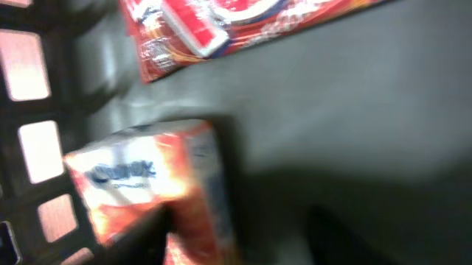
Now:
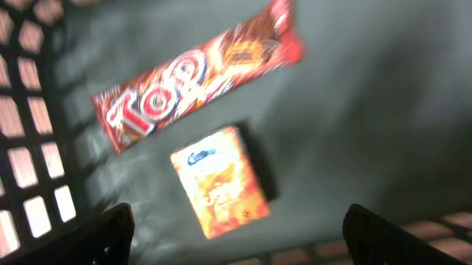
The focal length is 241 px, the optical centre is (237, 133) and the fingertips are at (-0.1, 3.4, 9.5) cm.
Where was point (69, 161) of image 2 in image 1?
[62, 76]
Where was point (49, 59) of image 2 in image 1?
out of view
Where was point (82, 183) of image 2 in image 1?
[84, 120]
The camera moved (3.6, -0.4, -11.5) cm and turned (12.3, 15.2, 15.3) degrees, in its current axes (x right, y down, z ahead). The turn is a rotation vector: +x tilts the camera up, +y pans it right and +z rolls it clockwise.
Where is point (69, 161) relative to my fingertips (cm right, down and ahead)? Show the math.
Match in image 1: (62, 76)
Lens distortion: small
Without the rotation = (62, 76) rotated by (-12.3, -15.2, -15.3) degrees = (-65, 191)
Disparity in x = -65 - 69 = -134 px
Pixels from centre = -65 - 237 = -302 px
Depth = (focal length * move right - pixels from centre * move ahead) / disparity = (241 * 3.6 - (-302) * (-11.5)) / (-134) = (867.6 - 3473) / (-134) = -2605.4 / (-134) = 19.4 cm
Right of the camera: about -13.7 cm
Down from the camera: about 2.3 cm
From the fingertips = (right, down, depth) - fingertips = (-13.7, 2.3, 19.4) - (-0.1, 3.4, 9.5) = (-13.6, -1.1, 9.9) cm
Is that point where the fingertips would close? no
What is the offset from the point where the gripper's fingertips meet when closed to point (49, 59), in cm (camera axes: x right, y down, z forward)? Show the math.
Match in image 1: out of view, so can't triangulate
Depth by eye: about 19.4 cm
Right of the camera: about -15.4 cm
Down from the camera: about -6.1 cm
From the fingertips = (right, down, depth) - fingertips = (-15.4, -6.1, 19.4) - (-0.1, 3.4, 9.5) = (-15.3, -9.5, 9.9) cm
Is that point where the fingertips would close? no
